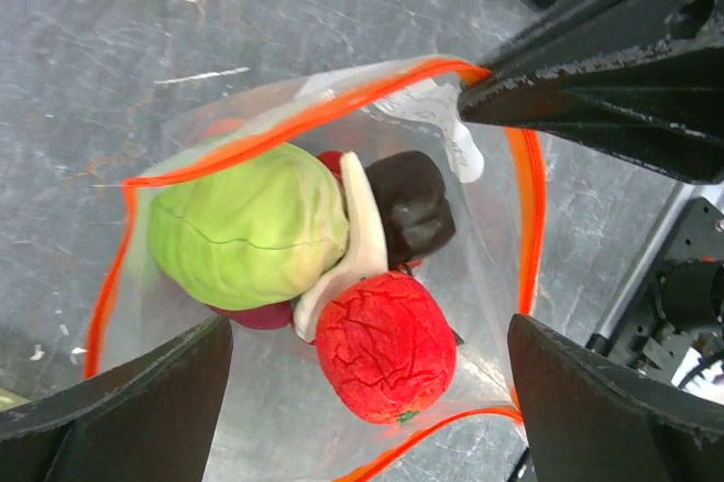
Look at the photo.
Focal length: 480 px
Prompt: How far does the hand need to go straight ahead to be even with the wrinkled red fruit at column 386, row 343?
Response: around 1 inch

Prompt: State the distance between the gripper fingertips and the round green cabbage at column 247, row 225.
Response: around 3 inches

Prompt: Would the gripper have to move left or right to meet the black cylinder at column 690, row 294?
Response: right

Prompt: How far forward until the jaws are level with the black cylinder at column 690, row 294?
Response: around 6 inches

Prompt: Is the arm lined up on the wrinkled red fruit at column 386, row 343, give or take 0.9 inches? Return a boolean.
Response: false

